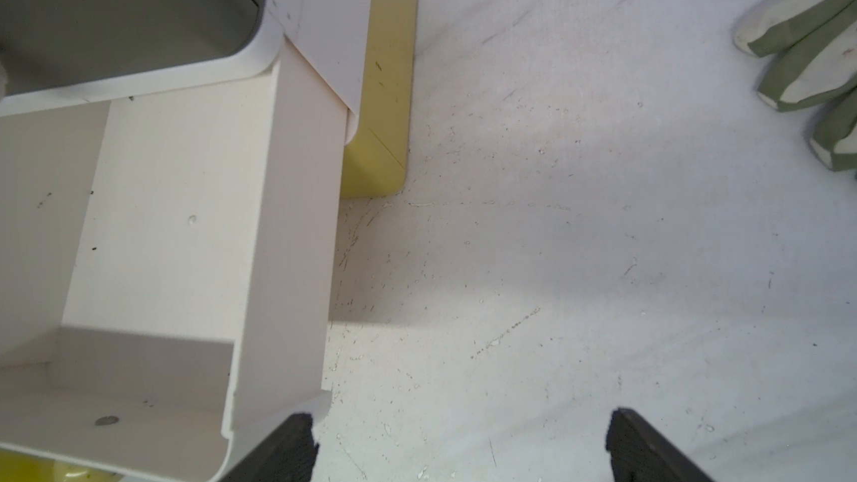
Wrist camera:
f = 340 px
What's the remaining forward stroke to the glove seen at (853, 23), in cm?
18.0 centimeters from the fingertips.
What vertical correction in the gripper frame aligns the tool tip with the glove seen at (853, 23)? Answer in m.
Move 0.105 meters up.
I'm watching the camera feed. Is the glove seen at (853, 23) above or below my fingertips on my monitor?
In the photo, the glove seen at (853, 23) is above the fingertips.
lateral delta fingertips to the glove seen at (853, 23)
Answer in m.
0.242 meters right, more or less.
